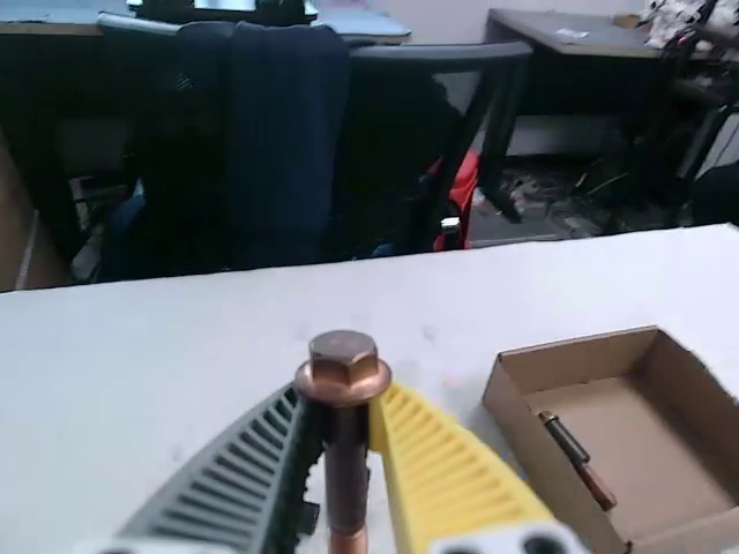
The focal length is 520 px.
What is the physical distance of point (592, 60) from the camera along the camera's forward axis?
241.4 cm

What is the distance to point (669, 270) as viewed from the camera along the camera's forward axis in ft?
1.957

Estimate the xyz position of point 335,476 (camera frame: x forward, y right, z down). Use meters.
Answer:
(0.123, -0.008, 0.047)

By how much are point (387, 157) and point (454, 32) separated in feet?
7.068

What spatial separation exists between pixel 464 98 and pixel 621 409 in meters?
0.440

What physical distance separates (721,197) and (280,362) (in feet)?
7.336

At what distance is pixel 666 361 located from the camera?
0.428 meters

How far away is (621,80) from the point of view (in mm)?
2501

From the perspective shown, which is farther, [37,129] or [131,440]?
[37,129]

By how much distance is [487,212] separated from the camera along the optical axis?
2.572m

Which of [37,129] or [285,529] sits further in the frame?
[37,129]

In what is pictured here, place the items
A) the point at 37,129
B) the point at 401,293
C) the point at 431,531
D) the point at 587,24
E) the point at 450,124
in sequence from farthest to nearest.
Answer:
the point at 587,24, the point at 37,129, the point at 450,124, the point at 401,293, the point at 431,531

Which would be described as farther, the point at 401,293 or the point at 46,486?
the point at 401,293

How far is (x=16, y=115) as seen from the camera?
1.497m

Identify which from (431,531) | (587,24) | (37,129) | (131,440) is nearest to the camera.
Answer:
(431,531)

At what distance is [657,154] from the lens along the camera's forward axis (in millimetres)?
2536

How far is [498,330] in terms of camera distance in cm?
48.1

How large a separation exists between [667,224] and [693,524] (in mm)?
2666

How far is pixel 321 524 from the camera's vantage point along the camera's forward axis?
0.317 metres

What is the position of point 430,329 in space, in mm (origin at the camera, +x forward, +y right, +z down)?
(474, 55, 47)

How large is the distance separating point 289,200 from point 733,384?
0.445 meters

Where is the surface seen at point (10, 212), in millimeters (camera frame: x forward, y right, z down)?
(1392, -957, -173)

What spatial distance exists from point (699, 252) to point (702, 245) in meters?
0.021
